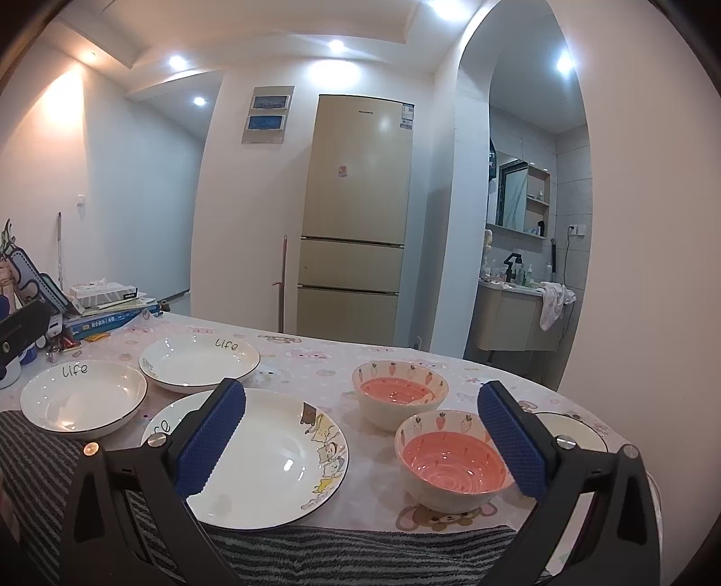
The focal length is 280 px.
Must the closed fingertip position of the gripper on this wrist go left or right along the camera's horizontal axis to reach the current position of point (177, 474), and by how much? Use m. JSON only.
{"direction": "left", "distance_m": 0.050}

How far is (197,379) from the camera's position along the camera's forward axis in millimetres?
367

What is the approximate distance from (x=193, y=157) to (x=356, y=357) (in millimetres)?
4025

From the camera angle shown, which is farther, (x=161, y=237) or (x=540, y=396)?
(x=161, y=237)

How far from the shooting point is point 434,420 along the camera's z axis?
0.874ft

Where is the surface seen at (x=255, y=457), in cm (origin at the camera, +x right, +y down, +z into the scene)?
(-10.4, 15.8, 23.2)

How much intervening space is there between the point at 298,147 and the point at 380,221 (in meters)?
0.934

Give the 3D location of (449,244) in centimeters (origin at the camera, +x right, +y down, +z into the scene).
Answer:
(50.9, -31.5, 148.4)

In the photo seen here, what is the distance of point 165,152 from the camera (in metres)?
2.415

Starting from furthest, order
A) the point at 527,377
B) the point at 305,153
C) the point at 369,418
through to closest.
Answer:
the point at 527,377 > the point at 305,153 > the point at 369,418

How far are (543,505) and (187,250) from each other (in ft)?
14.014

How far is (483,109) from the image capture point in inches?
51.61

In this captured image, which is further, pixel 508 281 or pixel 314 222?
pixel 508 281

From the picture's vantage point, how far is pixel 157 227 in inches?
103.45

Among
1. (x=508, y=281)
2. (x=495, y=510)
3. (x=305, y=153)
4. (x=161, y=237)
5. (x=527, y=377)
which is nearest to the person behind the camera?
(x=495, y=510)

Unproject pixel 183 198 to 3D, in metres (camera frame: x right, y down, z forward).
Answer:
(-2.413, -1.403, 3.052)

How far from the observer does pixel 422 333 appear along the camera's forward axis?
5.788 feet

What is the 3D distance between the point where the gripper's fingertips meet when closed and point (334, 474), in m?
0.147

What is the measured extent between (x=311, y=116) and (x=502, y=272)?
186.8 centimetres

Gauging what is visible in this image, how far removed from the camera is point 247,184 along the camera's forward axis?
173.6 cm

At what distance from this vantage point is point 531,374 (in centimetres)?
209.5

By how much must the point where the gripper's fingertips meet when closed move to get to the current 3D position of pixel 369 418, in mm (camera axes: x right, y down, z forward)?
(12, 104, 183)

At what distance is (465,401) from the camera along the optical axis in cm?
40.8

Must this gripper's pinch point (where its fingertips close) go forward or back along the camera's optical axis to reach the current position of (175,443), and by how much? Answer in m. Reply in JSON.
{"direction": "back", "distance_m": 0.071}

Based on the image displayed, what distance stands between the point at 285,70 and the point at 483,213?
1848mm

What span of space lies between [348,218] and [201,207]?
1218mm

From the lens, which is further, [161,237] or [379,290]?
[161,237]
